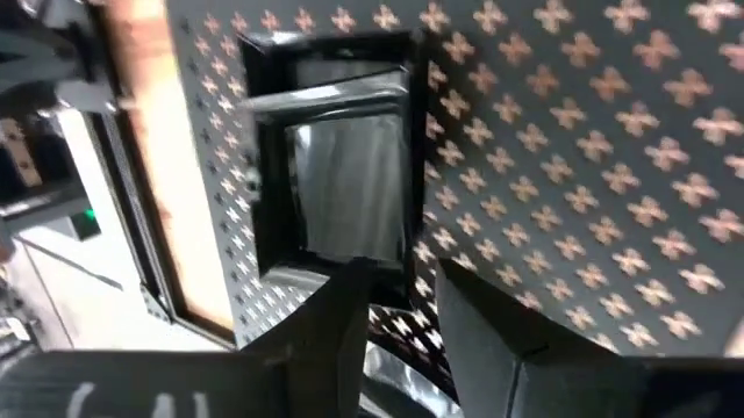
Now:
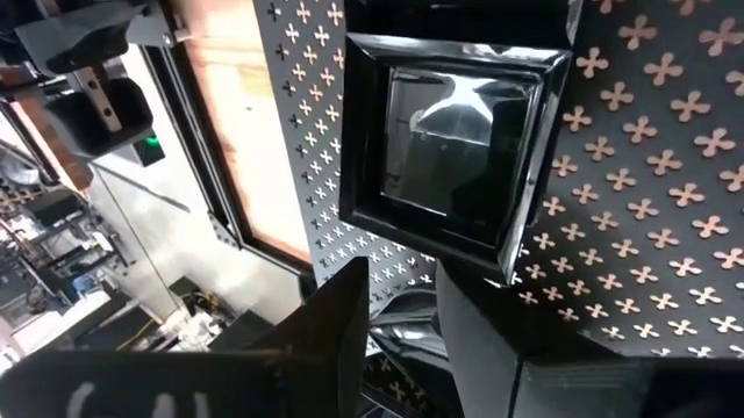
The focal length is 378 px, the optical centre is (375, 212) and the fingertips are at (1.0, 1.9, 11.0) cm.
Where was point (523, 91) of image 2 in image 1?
[390, 121]
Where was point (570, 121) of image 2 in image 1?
[444, 155]
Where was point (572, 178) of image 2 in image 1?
[455, 210]
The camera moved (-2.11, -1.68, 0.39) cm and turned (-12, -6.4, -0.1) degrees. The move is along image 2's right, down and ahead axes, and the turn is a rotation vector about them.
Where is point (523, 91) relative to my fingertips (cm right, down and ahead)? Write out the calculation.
In image 1: (390, 121)
Lens distortion: small
Without the rotation = (390, 121) rotated by (12, 6.4, 0.1) degrees = (436, 30)
Shift in x = 436 - 523 = -87 px
Pixels from centre = 436 - 375 = 61 px
Depth = (focal length × move right - pixels from centre × move ahead) / shift = (378 × (-2.11) - 61 × 0.39) / (-87) = (-797.58 - 23.79) / (-87) = -821.37 / (-87) = 9.4 cm
Right of the camera = (x - centre x) × depth / focal length = (523 - 375) × 9.4 / 378 = 3.7 cm
Down from the camera = (y - centre y) × depth / focal length = (91 - 212) × 9.4 / 378 = -3.0 cm
From the fingertips = (right, down, depth) - fingertips = (3.7, -3.0, 9.4) - (1.0, 1.9, 11.0) = (2.7, -4.9, -1.6) cm
Would closing now pinch that exact spot? no
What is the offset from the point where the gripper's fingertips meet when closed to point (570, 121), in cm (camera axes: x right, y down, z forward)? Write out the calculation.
In image 1: (444, 155)
Lens distortion: small
Without the rotation = (444, 155) rotated by (12, 6.4, 0.1) degrees = (494, 67)
Shift in x = 494 - 570 = -76 px
Pixels from centre = 494 - 375 = 119 px
Depth = (focal length × move right - pixels from centre × move ahead) / shift = (378 × (-2.11) - 119 × 0.39) / (-76) = (-797.58 - 46.41) / (-76) = -843.99 / (-76) = 11.1 cm
Right of the camera = (x - centre x) × depth / focal length = (570 - 375) × 11.1 / 378 = 5.7 cm
Down from the camera = (y - centre y) × depth / focal length = (121 - 212) × 11.1 / 378 = -2.7 cm
From the fingertips = (right, down, depth) - fingertips = (5.7, -2.7, 11.1) - (1.0, 1.9, 11.0) = (4.7, -4.6, 0.1) cm
Would closing now pinch that exact spot? no
